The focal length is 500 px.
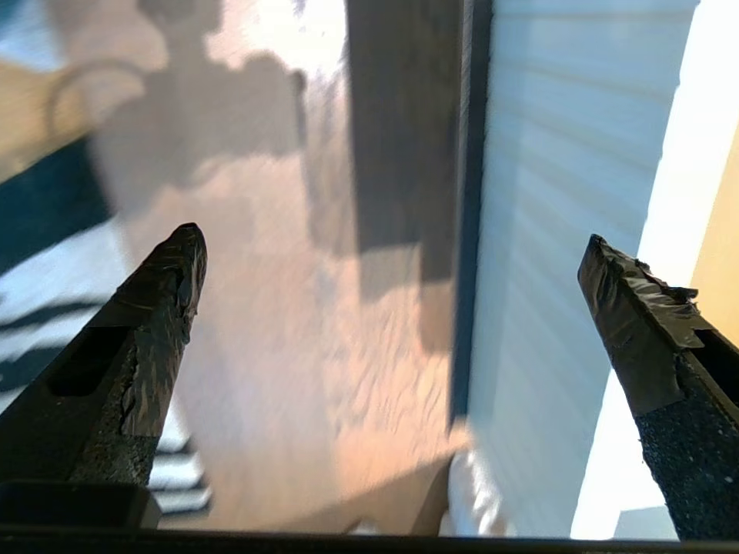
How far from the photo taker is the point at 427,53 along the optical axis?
521 mm

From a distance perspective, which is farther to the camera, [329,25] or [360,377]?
[360,377]

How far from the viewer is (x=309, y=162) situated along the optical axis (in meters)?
0.553

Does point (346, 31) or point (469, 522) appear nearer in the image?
point (346, 31)

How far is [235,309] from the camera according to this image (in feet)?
2.034

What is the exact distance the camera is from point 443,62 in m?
0.527

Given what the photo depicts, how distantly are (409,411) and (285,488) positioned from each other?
0.775 ft

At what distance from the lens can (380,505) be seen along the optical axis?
0.832 m

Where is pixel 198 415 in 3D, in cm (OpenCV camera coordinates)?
(-24.1, 19.4, 68.0)

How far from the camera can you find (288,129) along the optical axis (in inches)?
21.02

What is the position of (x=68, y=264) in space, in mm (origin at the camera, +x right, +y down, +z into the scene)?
(-347, -15, 551)

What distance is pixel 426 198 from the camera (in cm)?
59.6

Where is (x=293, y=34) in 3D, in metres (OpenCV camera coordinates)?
(-0.077, -0.244, 0.493)

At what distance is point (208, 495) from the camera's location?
2.459 feet

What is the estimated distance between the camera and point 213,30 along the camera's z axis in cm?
48.0

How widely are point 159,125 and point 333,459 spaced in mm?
539

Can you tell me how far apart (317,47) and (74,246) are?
0.348 metres

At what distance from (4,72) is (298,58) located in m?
0.286

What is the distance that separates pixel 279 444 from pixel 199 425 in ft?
0.401

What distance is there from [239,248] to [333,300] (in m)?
0.138

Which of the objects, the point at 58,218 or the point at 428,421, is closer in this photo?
the point at 58,218
